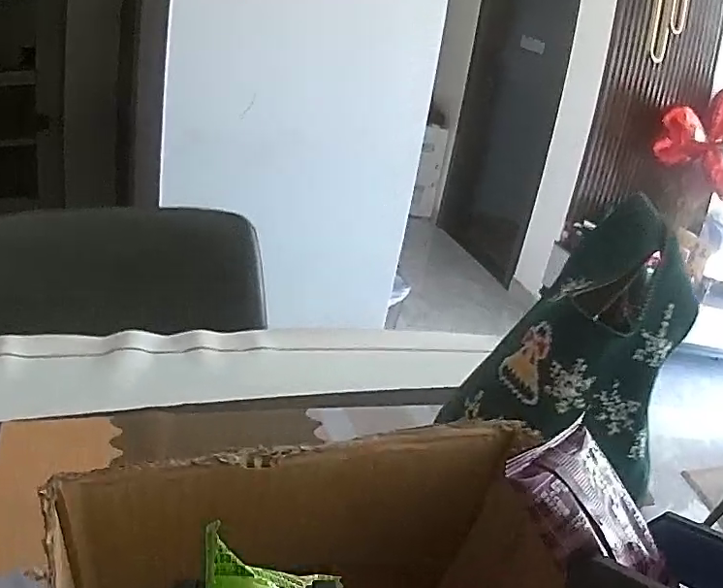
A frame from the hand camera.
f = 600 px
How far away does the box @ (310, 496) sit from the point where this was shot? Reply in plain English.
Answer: Relative to the camera, the box @ (310, 496) sits at a depth of 25.2 centimeters.
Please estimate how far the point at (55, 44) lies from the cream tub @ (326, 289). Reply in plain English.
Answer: I can't answer that: there isn't a cream tub in the photo.
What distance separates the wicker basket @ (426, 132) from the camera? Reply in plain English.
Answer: This image doesn't seem to have a wicker basket in it.
